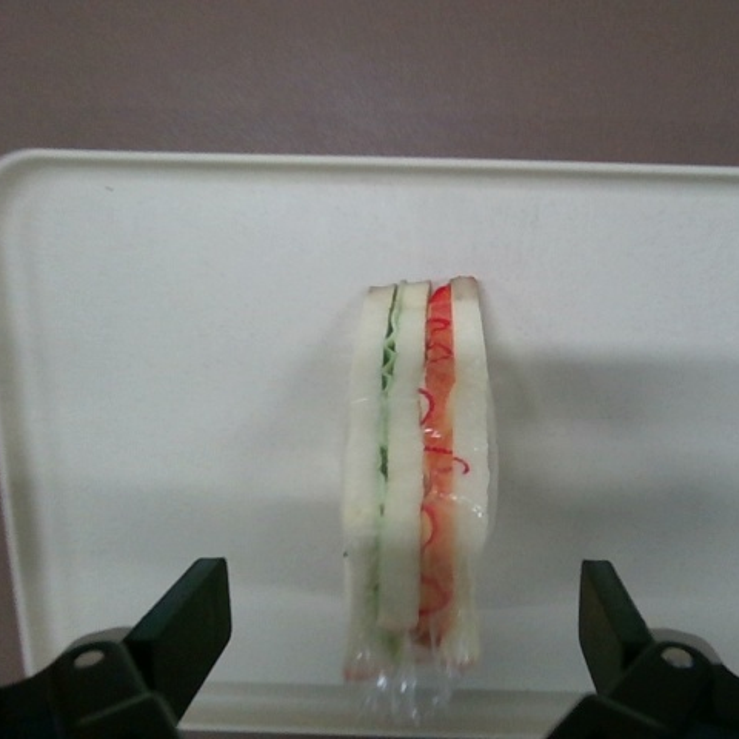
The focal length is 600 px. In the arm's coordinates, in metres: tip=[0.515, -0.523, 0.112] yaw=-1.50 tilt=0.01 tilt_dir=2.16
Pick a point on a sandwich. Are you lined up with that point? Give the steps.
Sandwich: pixel (419, 461)
Going straight down, the gripper lands at: (415, 535)
Offset right in the picture ≈ 0.000 m
Offset up in the picture ≈ 0.019 m
Picture right, in the arm's axes = (cos(yaw), sin(yaw)) = (cos(-1.50), sin(-1.50)) = (0.071, -0.997)
Picture up, in the arm's axes = (-sin(yaw), cos(yaw)) = (0.997, 0.071)
Move = offset right × picture right + offset up × picture up = 0.000 × (0.071, -0.997) + 0.019 × (0.997, 0.071) = (0.019, 0.001) m
Target = tip + move = (0.515, -0.523) + (0.019, 0.001) = (0.534, -0.522) m
Length of the move = √(0.019² + 0.001²) = 0.019 m
Lined up (within 0.02 m)? 0.019 < 0.02, so yes
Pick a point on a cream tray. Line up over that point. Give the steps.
Cream tray: pixel (142, 308)
Going straight down, the gripper lands at: (415, 535)
Offset right in the picture ≈ -0.124 m
Offset up in the picture ≈ 0.066 m
Picture right, in the arm's axes = (cos(yaw), sin(yaw)) = (cos(-1.50), sin(-1.50)) = (0.071, -0.997)
Picture up, in the arm's axes = (-sin(yaw), cos(yaw)) = (0.997, 0.071)
Move = offset right × picture right + offset up × picture up = -0.124 × (0.071, -0.997) + 0.066 × (0.997, 0.071) = (0.057, 0.128) m
Target = tip + move = (0.515, -0.523) + (0.057, 0.128) = (0.572, -0.395) m
Length of the move = √(0.057² + 0.128²) = 0.140 m
Lined up to begin with (within 0.02 m)? 0.140 ≥ 0.02, so no
